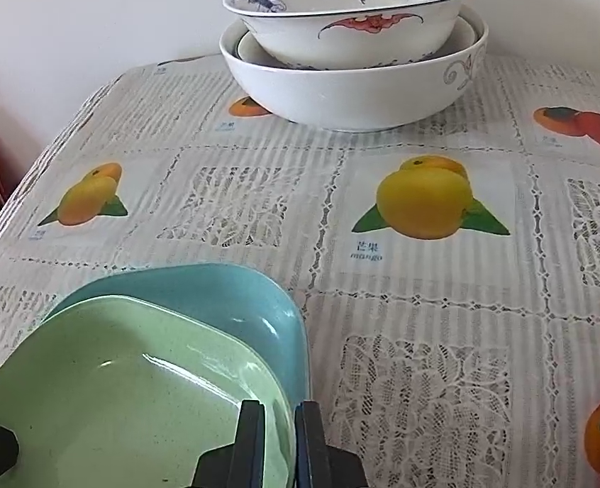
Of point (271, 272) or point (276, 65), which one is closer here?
point (271, 272)

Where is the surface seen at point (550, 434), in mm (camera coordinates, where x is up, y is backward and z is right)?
(-77, -152, 109)

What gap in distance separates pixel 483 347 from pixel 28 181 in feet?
1.287

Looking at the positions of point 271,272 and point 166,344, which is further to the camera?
point 271,272

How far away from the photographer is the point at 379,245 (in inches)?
9.16

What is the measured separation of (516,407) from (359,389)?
0.234 feet

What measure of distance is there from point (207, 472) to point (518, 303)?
0.567 ft

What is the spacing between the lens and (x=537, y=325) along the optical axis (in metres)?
0.187

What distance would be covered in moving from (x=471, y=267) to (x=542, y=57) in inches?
11.81

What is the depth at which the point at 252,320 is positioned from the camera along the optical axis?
7.18 inches

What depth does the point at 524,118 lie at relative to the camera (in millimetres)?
294

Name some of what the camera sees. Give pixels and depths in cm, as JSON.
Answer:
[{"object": "blue plate", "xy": [241, 311], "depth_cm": 18.5}]

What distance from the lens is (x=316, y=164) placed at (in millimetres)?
286

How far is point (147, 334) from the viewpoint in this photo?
163 millimetres

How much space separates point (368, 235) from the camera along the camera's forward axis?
0.237 meters

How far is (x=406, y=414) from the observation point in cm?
17.1

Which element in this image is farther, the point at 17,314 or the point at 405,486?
the point at 17,314

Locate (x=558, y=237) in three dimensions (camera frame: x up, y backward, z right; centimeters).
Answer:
(0.8, -21.9, 14.7)
